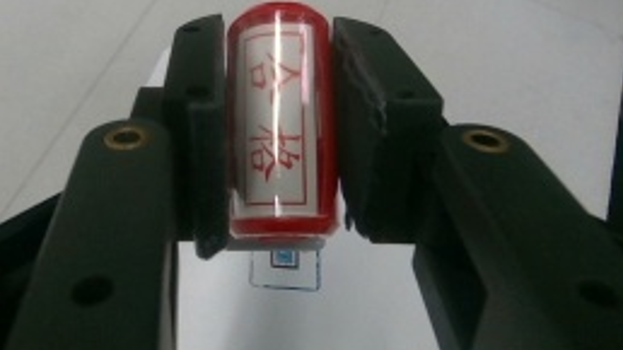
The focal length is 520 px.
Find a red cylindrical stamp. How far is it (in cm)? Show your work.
Pixel: (278, 35)
Opposite edges: (276, 3), (285, 237)
Size in the image = sqrt((285 - 276)**2 + (237 - 3)**2) = 234 px
Physical size ~ 4.7 cm
Distance from the camera = focal length * physical size / size in the image = 520 * 4.7 / 234 = 10.4 cm
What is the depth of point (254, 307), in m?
0.172
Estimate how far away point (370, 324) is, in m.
0.172
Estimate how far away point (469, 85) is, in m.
0.220
